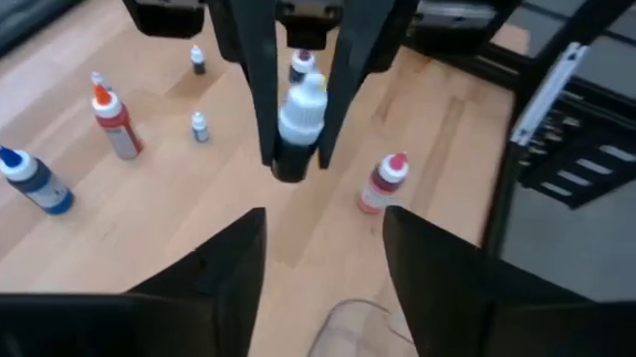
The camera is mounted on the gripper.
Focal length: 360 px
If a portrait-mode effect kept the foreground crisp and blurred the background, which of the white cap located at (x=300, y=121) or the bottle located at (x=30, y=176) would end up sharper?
the white cap

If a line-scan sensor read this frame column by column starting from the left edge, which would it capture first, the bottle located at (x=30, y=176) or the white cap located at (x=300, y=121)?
the bottle

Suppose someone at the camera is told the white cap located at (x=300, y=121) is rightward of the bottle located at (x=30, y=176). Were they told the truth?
yes

